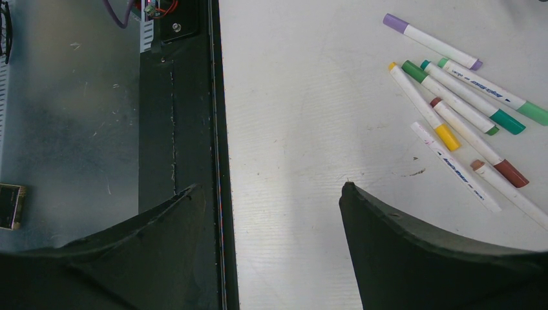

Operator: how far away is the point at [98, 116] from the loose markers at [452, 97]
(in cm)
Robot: 53.0
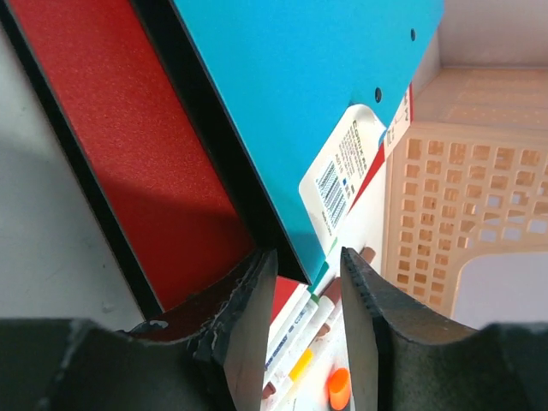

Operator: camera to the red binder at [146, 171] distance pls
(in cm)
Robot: 10.4
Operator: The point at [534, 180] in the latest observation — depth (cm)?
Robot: 31.9
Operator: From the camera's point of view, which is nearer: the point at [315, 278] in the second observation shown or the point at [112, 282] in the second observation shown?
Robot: point at [112, 282] in the second observation shown
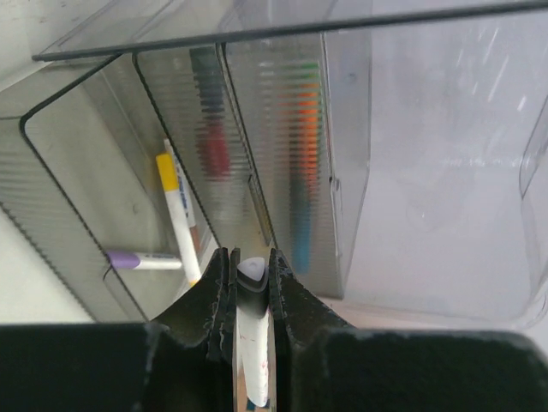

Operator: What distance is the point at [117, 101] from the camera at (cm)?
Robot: 25.4
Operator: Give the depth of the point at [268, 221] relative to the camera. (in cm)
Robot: 27.2
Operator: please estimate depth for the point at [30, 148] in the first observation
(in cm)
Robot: 52.4
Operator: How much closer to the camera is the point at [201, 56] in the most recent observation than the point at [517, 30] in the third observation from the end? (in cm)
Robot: 11.6
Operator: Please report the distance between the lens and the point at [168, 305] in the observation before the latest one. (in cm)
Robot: 11.7
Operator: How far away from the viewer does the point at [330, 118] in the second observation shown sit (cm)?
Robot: 15.2
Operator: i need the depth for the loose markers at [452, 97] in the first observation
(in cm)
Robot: 30.4
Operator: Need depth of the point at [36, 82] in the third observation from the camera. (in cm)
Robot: 17.8
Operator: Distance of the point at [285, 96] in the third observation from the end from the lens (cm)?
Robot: 37.7
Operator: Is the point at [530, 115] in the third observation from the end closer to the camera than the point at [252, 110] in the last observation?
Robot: no
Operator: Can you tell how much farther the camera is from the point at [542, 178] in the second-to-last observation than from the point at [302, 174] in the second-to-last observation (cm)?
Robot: 17.6
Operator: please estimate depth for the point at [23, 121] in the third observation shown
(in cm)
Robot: 14.2
